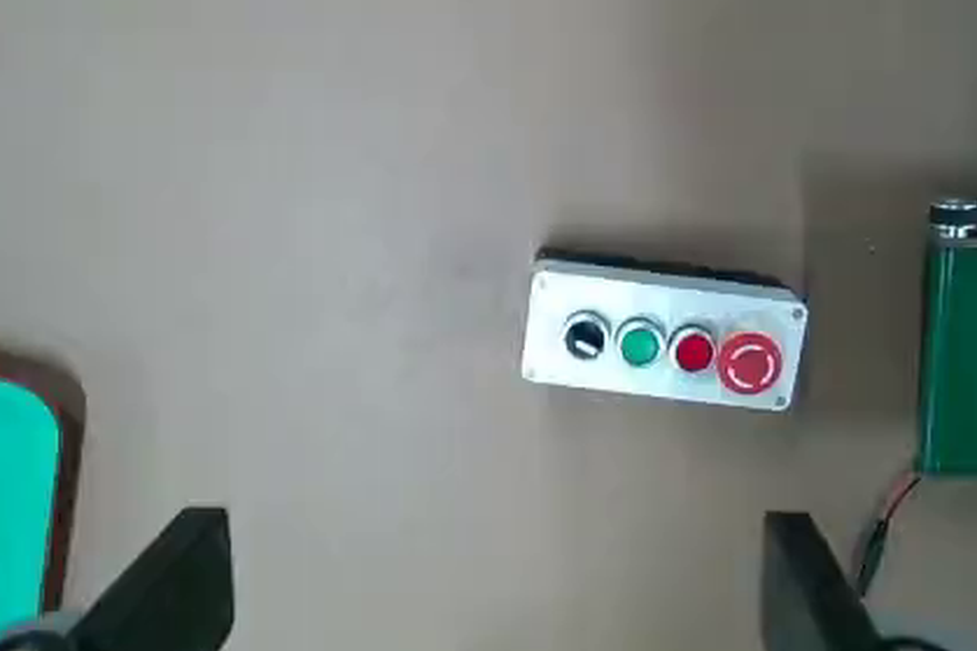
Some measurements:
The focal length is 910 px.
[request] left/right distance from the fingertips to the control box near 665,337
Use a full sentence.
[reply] For the fingers to line up with the control box near 665,337, the hand should shift 71 mm to the right.
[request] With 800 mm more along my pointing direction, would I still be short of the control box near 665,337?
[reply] No
